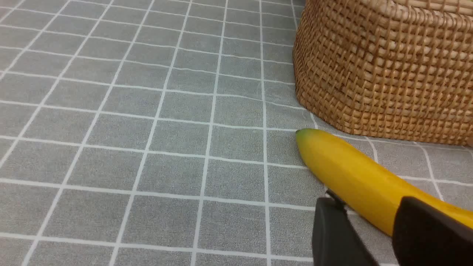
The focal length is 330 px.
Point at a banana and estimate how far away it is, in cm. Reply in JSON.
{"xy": [371, 189], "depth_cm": 23.2}
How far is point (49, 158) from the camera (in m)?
0.25
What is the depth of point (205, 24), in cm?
41.9
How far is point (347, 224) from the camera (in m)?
0.09
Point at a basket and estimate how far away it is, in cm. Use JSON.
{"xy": [383, 54], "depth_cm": 25.3}
